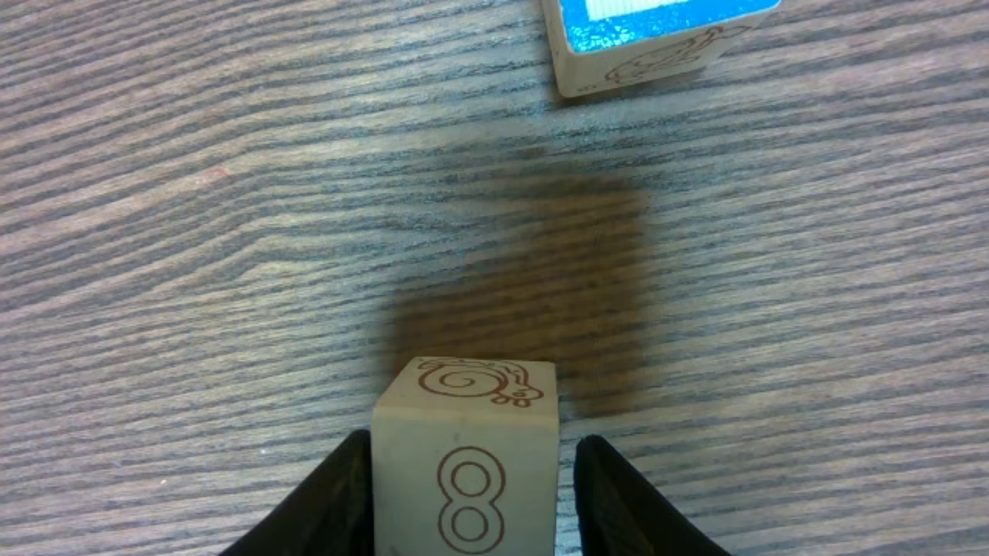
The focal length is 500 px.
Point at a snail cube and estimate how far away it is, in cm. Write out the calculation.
Position in the image: (465, 419)
Edges: (373, 456), (558, 456)
Size in the image = 558 - 373 = 185 px
Real size ≈ 2.8 cm
Depth = focal length × real size / size in the image = 500 × 2.8 / 185 = 7.6 cm
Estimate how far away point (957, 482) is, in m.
0.10
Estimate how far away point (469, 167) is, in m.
0.10
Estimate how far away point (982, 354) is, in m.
0.10
